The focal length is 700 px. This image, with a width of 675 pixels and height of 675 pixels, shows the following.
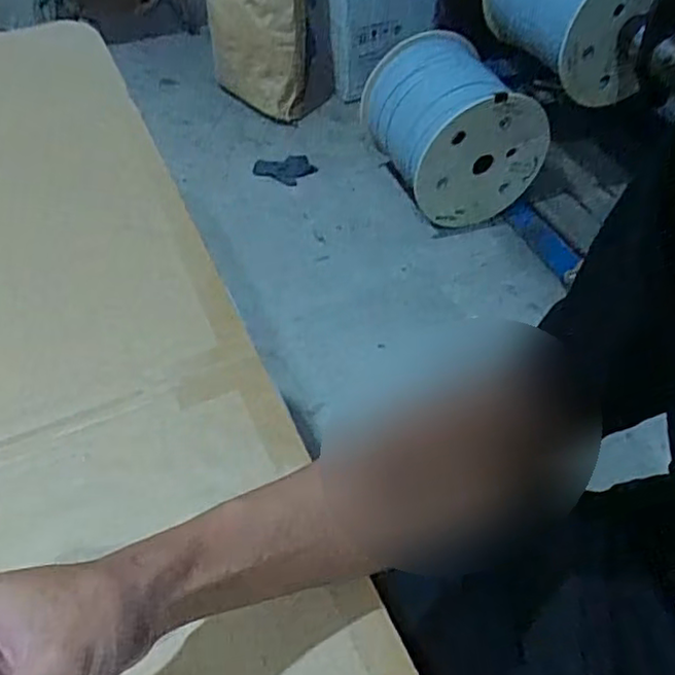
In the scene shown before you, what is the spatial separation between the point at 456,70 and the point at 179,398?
1379mm

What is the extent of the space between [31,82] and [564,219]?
124.1cm

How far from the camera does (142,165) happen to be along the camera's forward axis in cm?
67.7

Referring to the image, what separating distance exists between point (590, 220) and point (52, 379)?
1453mm

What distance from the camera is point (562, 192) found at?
1736 mm

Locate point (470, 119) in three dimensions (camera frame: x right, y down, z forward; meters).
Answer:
(0.292, -0.477, 1.542)

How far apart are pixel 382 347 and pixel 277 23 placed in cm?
94.9

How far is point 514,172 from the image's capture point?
1687 mm

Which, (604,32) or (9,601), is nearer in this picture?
(9,601)

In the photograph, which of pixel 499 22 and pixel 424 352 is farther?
pixel 499 22

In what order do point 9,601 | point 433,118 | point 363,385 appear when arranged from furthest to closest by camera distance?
point 433,118, point 363,385, point 9,601

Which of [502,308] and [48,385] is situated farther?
[502,308]

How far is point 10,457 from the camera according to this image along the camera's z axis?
495mm

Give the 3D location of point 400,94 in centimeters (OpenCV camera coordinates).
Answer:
(15.3, -58.8, 170.1)

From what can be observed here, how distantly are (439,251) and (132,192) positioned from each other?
111.6 cm

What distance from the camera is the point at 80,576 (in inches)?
12.71

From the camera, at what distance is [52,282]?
1.971ft

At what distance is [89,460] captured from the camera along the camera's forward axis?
49.3cm

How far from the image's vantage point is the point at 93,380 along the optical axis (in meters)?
0.539

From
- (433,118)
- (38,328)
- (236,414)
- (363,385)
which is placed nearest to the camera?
(236,414)

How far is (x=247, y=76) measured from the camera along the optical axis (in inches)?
78.48

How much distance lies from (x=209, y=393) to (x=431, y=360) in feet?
3.289

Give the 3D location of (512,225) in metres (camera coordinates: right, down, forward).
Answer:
(0.423, -0.269, 1.698)
